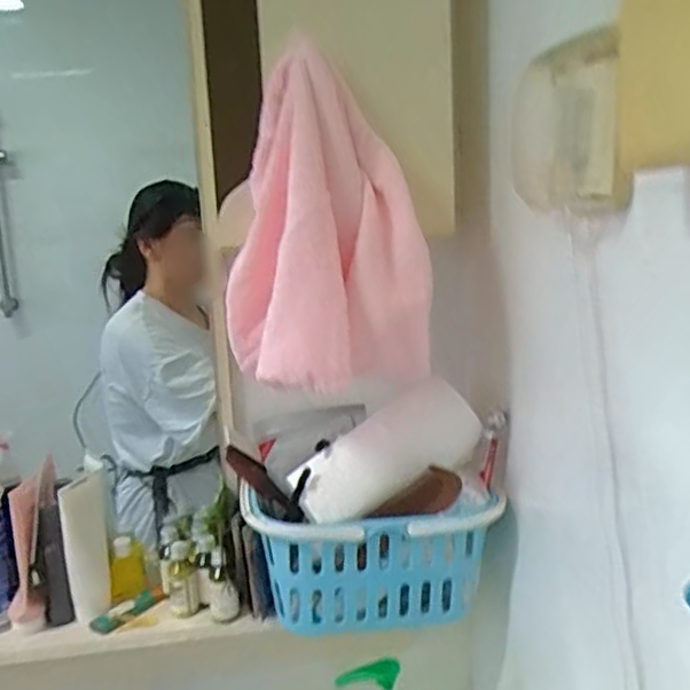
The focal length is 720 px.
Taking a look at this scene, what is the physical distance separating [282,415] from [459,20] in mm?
443

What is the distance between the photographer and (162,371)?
53.50 inches

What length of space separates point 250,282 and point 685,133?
37.4cm

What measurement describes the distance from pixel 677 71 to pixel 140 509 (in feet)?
4.660

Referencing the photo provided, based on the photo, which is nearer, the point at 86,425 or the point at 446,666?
the point at 446,666

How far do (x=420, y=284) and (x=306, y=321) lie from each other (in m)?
0.117

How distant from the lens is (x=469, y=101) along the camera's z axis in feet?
2.466

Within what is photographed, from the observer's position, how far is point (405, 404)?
692mm

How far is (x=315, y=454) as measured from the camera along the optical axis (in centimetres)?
69.1

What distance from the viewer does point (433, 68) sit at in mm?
645

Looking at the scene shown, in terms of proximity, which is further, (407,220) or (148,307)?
(148,307)

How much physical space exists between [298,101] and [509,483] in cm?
40.9

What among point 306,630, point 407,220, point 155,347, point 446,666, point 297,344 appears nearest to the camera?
point 297,344

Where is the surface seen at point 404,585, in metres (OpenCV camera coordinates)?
(0.056, 0.227, 0.682)

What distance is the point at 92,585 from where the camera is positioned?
737 millimetres

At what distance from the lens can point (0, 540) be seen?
708mm

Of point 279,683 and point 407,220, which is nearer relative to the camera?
point 407,220

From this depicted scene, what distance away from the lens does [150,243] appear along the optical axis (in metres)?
1.432

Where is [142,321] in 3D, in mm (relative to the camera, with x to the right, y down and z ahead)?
(-391, -45, 1394)

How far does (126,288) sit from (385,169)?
102.4 centimetres

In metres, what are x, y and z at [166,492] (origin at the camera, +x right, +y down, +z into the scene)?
(-0.376, 0.311, 1.522)

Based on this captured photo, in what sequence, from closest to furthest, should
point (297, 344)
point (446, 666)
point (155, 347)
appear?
point (297, 344), point (446, 666), point (155, 347)

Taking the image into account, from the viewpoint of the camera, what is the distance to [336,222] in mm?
593
